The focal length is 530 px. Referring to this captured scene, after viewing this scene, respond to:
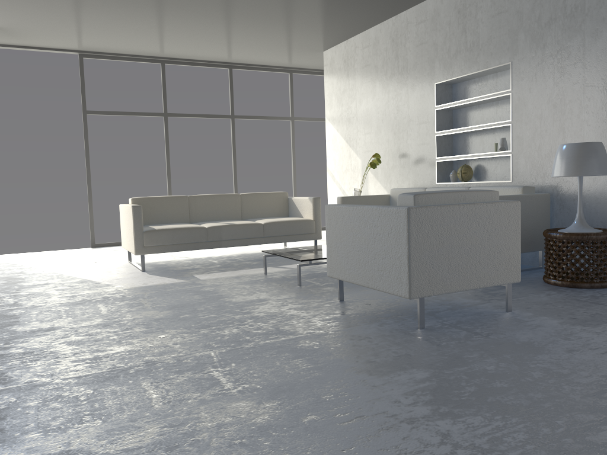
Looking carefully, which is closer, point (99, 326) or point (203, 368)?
point (203, 368)

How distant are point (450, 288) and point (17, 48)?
20.0 feet

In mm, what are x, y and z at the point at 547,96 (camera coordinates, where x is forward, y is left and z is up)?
(4047, -1878, 1011)

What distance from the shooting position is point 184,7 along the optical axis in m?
5.16

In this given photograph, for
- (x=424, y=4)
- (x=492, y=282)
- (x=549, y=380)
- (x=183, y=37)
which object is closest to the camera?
(x=549, y=380)

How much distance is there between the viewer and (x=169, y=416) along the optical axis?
1650 millimetres

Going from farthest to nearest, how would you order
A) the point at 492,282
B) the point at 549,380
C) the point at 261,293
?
the point at 261,293 → the point at 492,282 → the point at 549,380

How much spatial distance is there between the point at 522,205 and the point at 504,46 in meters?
1.42

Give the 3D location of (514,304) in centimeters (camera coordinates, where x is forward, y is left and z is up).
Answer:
(298, -120, -44)

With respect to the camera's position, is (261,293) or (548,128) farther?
(548,128)

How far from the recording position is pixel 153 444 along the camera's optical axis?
4.83 ft

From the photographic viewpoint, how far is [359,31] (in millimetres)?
6181

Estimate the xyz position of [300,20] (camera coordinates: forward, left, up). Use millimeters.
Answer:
(5687, 29, 2241)

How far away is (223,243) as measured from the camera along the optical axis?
4.97 metres

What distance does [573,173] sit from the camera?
3350 mm

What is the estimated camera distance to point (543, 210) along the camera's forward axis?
13.2ft

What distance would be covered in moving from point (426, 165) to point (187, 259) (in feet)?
8.60

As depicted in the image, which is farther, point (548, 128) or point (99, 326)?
point (548, 128)

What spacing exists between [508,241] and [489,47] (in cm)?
246

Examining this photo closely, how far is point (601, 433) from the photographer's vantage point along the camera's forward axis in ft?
4.76

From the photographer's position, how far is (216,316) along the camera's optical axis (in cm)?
294

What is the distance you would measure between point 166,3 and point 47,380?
13.4 feet

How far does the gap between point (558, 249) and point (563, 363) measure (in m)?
1.62
